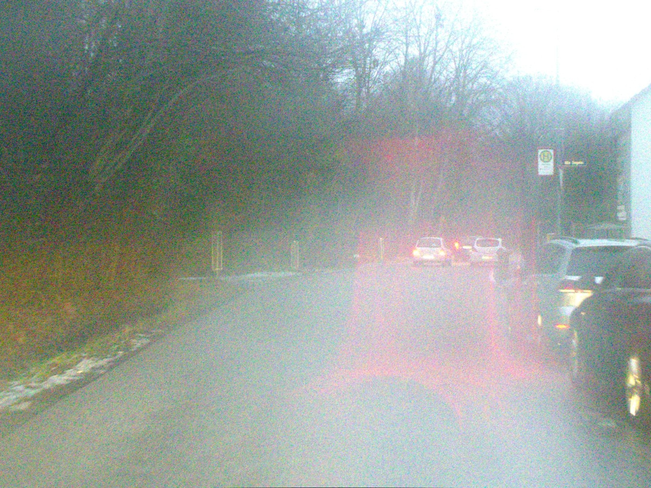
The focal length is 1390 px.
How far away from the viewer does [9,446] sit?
9554 mm

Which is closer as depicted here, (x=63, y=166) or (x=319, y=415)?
(x=319, y=415)

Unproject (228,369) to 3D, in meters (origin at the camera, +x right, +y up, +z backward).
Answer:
(-1.02, -1.31, -14.63)

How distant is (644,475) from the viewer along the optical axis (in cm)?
883

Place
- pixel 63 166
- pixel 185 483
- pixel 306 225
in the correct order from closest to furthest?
pixel 185 483
pixel 63 166
pixel 306 225

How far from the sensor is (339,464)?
28.8 feet

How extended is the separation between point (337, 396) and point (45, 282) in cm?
1263

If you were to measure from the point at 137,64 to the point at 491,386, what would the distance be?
12517 mm

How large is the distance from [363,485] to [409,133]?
71.1m

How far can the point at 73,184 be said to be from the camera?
23.4 m

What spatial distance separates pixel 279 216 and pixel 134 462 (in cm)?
4615

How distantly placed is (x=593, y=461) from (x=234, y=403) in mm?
3648

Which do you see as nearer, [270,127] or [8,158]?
[8,158]

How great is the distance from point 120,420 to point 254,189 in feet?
130

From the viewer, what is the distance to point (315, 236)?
59464 millimetres

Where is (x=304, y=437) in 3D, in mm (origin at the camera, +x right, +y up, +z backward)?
(-148, -1364, -9880)

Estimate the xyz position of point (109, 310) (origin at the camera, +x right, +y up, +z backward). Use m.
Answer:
(-4.43, -1.35, -28.60)

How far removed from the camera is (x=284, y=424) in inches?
410

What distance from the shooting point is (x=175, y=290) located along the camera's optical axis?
3154 cm

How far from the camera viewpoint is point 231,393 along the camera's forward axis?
12347mm

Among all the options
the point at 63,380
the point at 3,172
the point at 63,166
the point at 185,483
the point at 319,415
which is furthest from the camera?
the point at 63,166

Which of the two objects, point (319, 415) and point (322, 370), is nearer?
point (319, 415)

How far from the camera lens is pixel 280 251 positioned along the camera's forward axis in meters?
53.0
